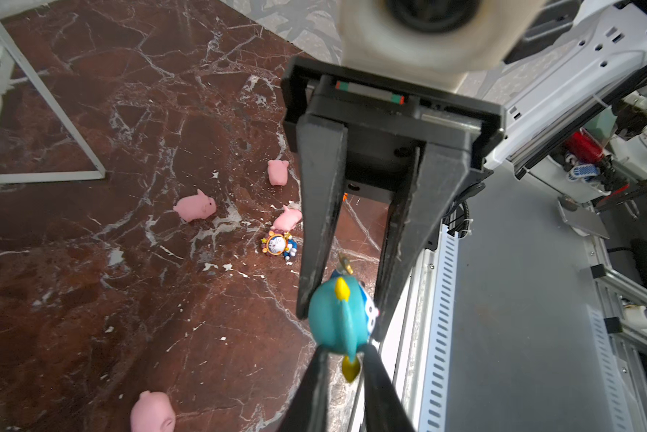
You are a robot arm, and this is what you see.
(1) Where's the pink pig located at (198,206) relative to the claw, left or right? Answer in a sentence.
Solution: To bring the tool in line with the pink pig located at (198,206), nudge it left.
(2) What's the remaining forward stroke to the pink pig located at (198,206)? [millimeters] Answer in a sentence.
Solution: In the pointing direction, the distance still to close between the jaws and the pink pig located at (198,206) is 245 mm.
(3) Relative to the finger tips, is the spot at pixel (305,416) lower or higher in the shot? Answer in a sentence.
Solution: The spot at pixel (305,416) is lower in the shot.
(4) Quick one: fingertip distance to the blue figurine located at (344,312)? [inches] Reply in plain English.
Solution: Straight-line range from the fingertips to the blue figurine located at (344,312): 0.8 in.
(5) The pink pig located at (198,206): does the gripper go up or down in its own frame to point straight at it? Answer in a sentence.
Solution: To aim directly at the pink pig located at (198,206), the end effector must shift, in its own frame, down.
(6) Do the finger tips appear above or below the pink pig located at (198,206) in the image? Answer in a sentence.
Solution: In the image, the finger tips are below the pink pig located at (198,206).
